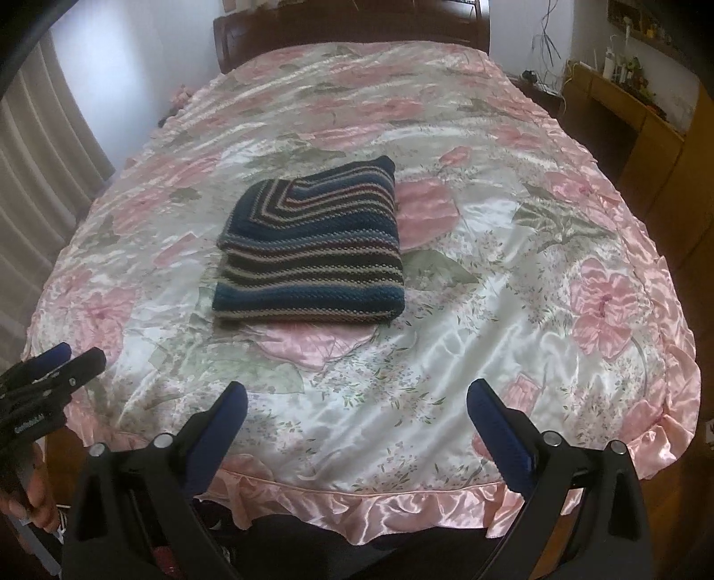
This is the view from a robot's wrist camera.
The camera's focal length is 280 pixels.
I want the one farther from the camera, the surface at 418,536 or the cover at 513,285.

The cover at 513,285.

i need the depth for the surface at 150,217
A rough figure will do. Say it as you would aloud.

Fifty-three centimetres.

Please estimate how far the cover at 513,285 lies from the surface at 431,362. A rough figure will do. Say it as you would aloud.

Sixteen centimetres.

What depth does the camera see the surface at 268,127 at? A rough figure will do. Say it as you would aloud.

Seventy-one centimetres.

How far off is the surface at 559,126 from whoever took this picture? A rough figure will do. Say it as you would aloud.

Sixty centimetres.

More than 40 centimetres between the camera and the surface at 431,362?

Nope.

